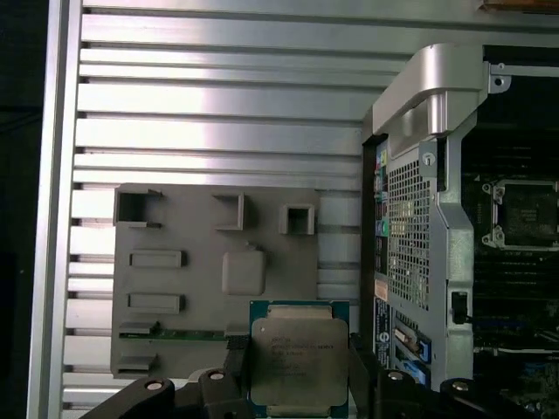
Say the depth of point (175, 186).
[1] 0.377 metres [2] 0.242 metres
[1] 0.377 metres
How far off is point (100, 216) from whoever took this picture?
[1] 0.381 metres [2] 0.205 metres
[1] 0.381 metres
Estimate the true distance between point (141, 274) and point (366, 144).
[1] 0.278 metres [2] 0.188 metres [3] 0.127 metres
[1] 0.278 metres
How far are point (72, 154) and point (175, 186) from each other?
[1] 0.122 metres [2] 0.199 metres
[1] 0.122 metres
